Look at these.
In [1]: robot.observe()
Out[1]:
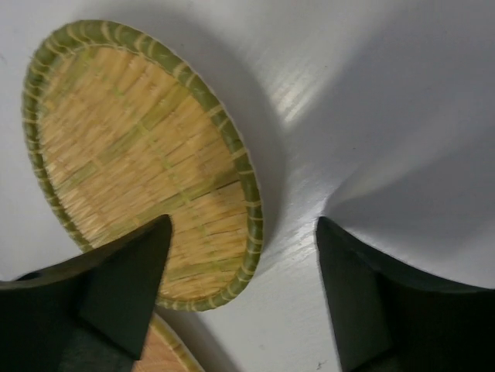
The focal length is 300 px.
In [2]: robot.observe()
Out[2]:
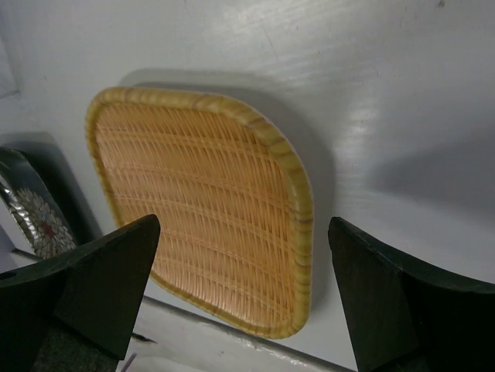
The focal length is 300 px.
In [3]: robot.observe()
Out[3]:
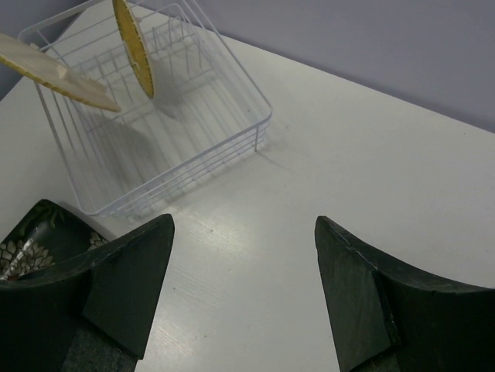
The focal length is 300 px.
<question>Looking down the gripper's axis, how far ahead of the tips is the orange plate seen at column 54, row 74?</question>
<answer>~251 mm</answer>
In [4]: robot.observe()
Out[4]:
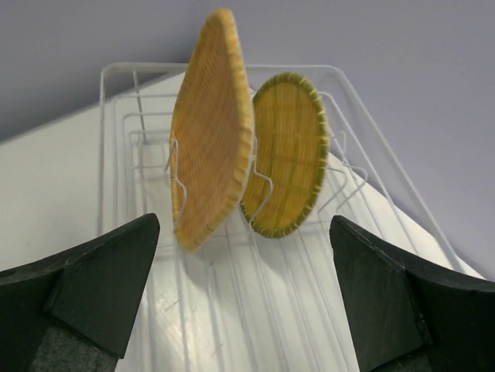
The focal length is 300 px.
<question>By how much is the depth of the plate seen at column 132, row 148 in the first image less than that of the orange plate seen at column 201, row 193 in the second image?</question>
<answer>53 mm</answer>
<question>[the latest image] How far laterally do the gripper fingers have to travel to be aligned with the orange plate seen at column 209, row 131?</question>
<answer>Left 37 mm</answer>
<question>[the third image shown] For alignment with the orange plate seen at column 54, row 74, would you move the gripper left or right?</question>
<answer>Left</answer>
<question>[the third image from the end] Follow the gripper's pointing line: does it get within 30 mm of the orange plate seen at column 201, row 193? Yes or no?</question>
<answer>No</answer>
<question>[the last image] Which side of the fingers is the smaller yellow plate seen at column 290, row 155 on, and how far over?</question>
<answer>Right 42 mm</answer>
